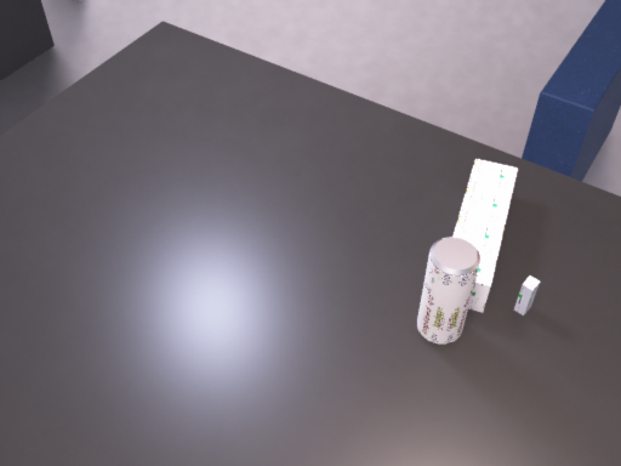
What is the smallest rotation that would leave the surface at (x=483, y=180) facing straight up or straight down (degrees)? approximately 0 degrees
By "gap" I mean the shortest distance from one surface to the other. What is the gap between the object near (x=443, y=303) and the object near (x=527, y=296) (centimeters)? approximately 6.9 cm
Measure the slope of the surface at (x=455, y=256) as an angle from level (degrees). approximately 0 degrees
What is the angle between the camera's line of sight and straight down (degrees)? approximately 42 degrees
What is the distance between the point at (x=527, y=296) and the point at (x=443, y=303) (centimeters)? approximately 12.5 cm
